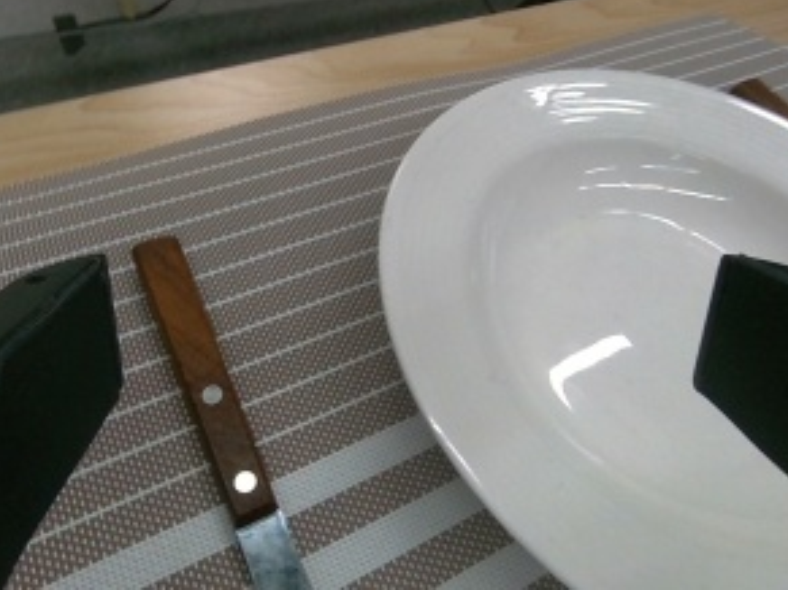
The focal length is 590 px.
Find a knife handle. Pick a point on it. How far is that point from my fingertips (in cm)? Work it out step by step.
Where the fingertips would meet: at (396, 276), depth ≈ 11.2 cm
Knife handle: at (204, 374), depth ≈ 17.7 cm
Ahead = object depth - fingertip depth = 17.7 - 11.2 = 6.5 cm
Right of the fingertips ≈ -5.2 cm
Down from the fingertips ≈ 3.1 cm
Total distance = √(ahead² + right² + down²) = √(6.5² + (-5.2)² + 3.1²) = 8.9 cm
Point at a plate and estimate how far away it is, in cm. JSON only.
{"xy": [637, 318], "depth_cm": 21.3}
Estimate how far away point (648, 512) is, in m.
0.163
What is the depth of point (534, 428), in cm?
16.3
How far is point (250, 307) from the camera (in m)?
0.204
